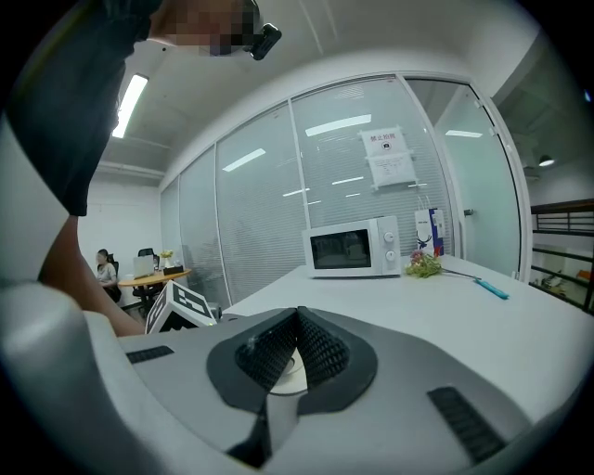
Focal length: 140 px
what depth is point (x=265, y=153) at
Report lengths in meters. Just the number.
1.18
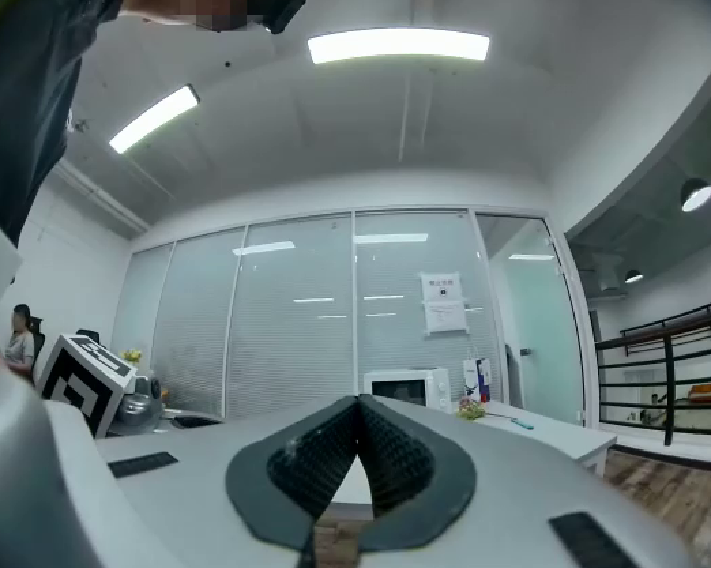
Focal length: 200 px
what depth is point (x=266, y=320) at
Report lengths in meters. Just the number.
1.54
